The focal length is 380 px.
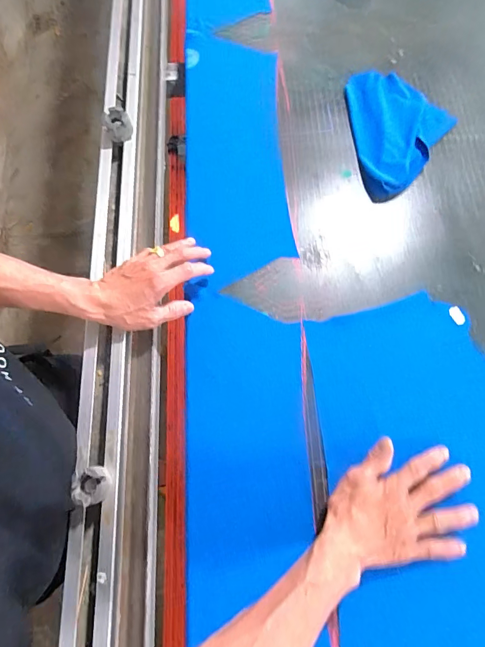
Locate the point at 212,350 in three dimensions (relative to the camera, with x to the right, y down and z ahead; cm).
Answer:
(-4.1, 3.7, 51.6)

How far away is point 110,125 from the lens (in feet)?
1.753

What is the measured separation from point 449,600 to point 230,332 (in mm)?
389

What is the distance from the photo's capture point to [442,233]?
52.2cm

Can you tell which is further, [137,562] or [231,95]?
[231,95]

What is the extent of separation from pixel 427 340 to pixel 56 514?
0.454 metres

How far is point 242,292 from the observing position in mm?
507

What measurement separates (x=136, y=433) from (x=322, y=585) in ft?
0.832

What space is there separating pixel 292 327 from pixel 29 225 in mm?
1293

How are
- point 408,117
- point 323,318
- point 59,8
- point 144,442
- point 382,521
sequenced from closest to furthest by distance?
point 382,521
point 144,442
point 323,318
point 408,117
point 59,8

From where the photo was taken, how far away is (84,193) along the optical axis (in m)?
1.487

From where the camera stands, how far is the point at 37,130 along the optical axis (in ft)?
5.014

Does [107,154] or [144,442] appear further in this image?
[107,154]

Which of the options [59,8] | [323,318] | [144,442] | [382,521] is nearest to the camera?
[382,521]

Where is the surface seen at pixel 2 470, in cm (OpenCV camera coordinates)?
(-16.2, 9.9, 25.2)

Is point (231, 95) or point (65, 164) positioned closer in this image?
point (231, 95)

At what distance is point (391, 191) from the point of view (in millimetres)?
528

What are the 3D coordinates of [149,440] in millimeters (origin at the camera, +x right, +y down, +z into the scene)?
(-112, 141, 452)

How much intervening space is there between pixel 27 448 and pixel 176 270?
0.241 meters

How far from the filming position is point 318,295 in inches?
19.91

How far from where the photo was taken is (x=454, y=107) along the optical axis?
568 millimetres

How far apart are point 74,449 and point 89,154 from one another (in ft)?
4.754

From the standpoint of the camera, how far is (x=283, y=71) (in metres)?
0.592
